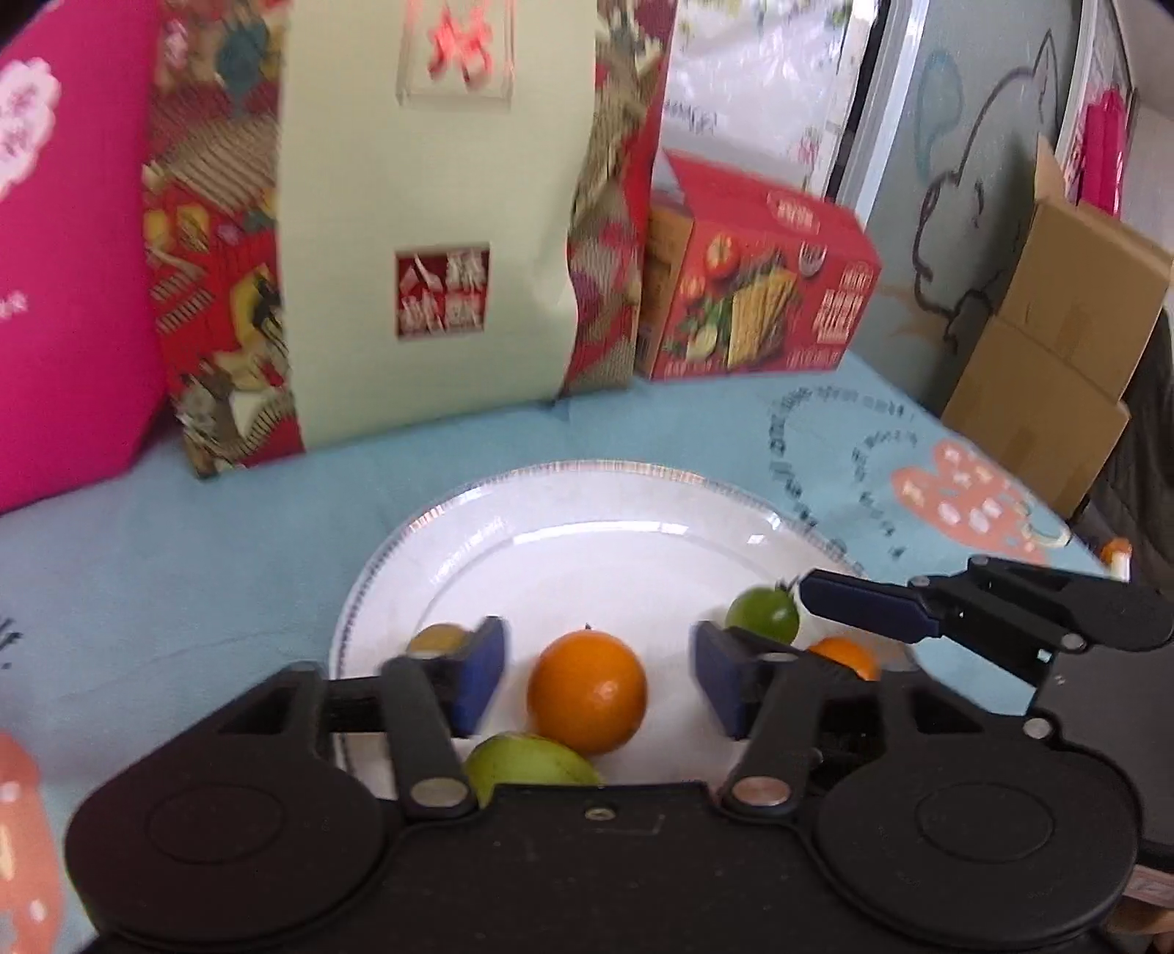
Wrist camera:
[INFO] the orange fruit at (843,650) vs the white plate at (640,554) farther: white plate
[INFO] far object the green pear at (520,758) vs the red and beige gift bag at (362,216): red and beige gift bag
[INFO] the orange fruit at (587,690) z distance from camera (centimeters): 14.3
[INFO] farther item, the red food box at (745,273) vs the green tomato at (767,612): red food box
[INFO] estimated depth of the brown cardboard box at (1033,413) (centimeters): 80.0
